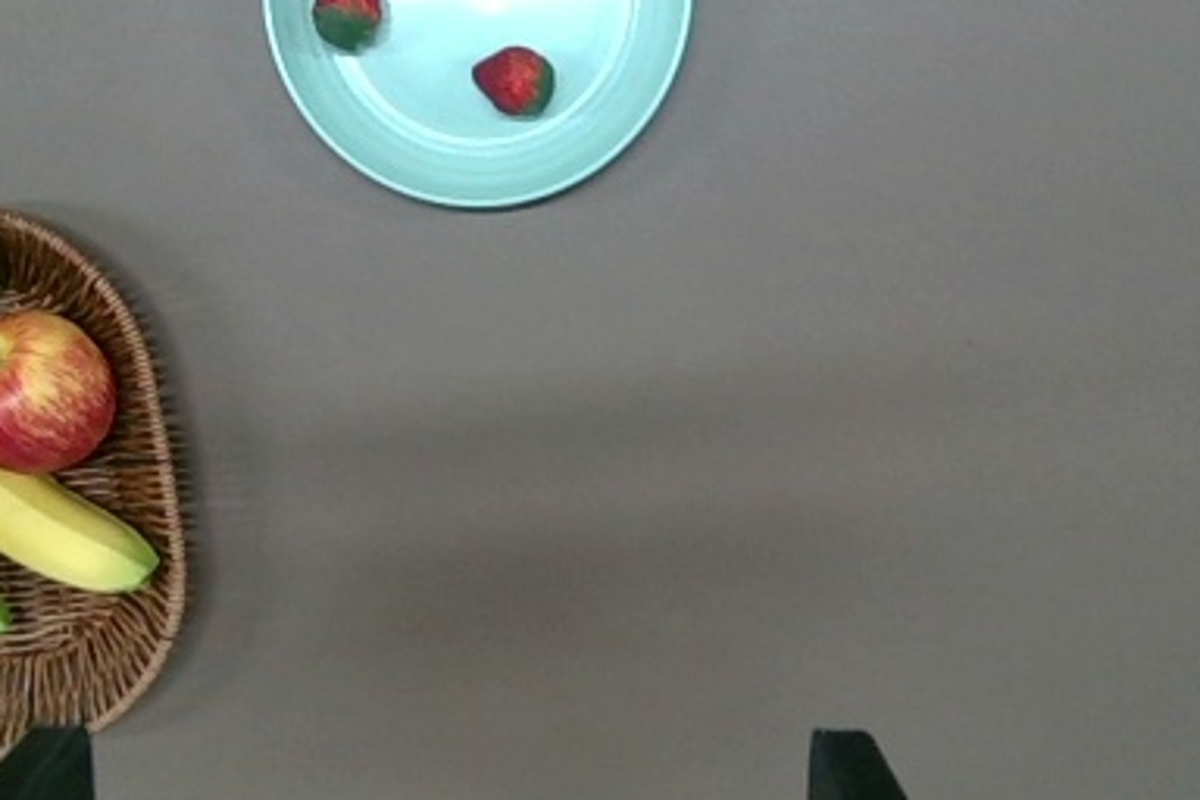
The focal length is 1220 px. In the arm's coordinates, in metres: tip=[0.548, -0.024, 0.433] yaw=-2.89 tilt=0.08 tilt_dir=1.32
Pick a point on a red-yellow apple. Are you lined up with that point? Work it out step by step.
Red-yellow apple: pixel (26, 401)
Going straight down, the gripper lands at: (546, 282)
Offset right in the image ≈ -0.230 m
Offset up in the image ≈ -0.039 m
Image right, in the arm's axes = (cos(yaw), sin(yaw)) = (cos(-2.89), sin(-2.89)) = (-0.969, -0.249)
Image up, in the arm's axes = (-sin(yaw), cos(yaw)) = (0.249, -0.969)
Move = offset right * image right + offset up * image up = -0.230 * (-0.969, -0.249) + (-0.039) * (0.249, -0.969) = (0.213, 0.095) m
New position = tip + move = (0.548, -0.024) + (0.213, 0.095) = (0.761, 0.071) m
Length of the move = sqrt(0.213^2 + 0.095^2) = 0.233 m
Lined up (within 0.02 m)? 0.233 >= 0.02, so no
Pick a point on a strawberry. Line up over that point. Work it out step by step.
Strawberry: pixel (510, 79)
Going straight down, the gripper lands at: (546, 282)
Offset right in the image ≈ -0.014 m
Offset up in the image ≈ 0.099 m
Image right, in the arm's axes = (cos(yaw), sin(yaw)) = (cos(-2.89), sin(-2.89)) = (-0.969, -0.249)
Image up, in the arm's axes = (-sin(yaw), cos(yaw)) = (0.249, -0.969)
Move = offset right * image right + offset up * image up = -0.014 * (-0.969, -0.249) + 0.099 * (0.249, -0.969) = (0.038, -0.092) m
New position = tip + move = (0.548, -0.024) + (0.038, -0.092) = (0.586, -0.116) m
Length of the move = sqrt(0.038^2 + (-0.092)^2) = 0.100 m
Lined up to begin with (within 0.02 m)? 0.100 >= 0.02, so no
